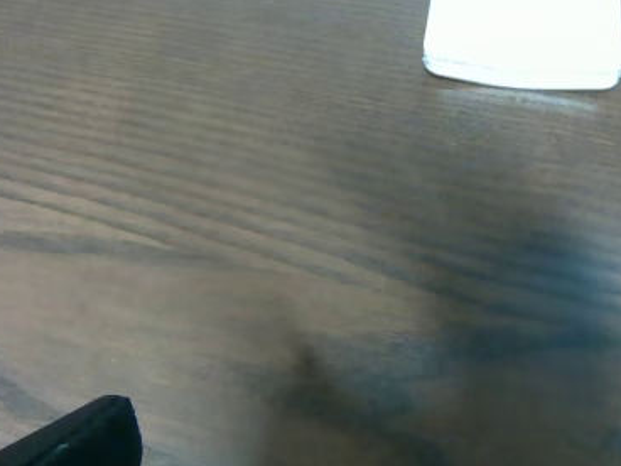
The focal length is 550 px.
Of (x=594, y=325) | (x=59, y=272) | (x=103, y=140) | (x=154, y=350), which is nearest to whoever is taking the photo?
(x=594, y=325)

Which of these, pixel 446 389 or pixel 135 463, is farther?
pixel 446 389

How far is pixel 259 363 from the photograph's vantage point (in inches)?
7.22

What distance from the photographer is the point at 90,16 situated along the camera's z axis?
276mm

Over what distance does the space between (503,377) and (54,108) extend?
0.700ft

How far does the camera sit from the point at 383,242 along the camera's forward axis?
19.5 centimetres

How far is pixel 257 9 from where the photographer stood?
261 mm

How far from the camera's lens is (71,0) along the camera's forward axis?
0.283 meters

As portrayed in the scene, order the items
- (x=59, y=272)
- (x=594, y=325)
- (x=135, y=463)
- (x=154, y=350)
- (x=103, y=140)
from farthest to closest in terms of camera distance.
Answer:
(x=103, y=140) → (x=59, y=272) → (x=154, y=350) → (x=594, y=325) → (x=135, y=463)

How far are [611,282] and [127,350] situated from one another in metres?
0.165

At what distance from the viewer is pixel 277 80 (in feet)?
0.781

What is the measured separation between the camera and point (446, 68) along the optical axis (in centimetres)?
21.7

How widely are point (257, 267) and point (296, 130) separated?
60 mm

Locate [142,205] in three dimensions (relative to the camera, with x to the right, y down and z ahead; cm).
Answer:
(-6.3, -1.1, 22.0)

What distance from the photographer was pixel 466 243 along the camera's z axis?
0.620 feet

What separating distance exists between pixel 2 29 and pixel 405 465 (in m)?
0.268

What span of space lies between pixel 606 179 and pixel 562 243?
33 millimetres

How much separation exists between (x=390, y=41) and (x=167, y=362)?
0.522ft

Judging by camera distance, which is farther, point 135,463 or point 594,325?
point 594,325

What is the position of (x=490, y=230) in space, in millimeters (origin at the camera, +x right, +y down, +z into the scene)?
(64, -1, 190)

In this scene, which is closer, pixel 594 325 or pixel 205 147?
pixel 594 325

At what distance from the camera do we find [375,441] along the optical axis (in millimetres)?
165

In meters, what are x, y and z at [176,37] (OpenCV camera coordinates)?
(-0.060, -0.089, 0.260)
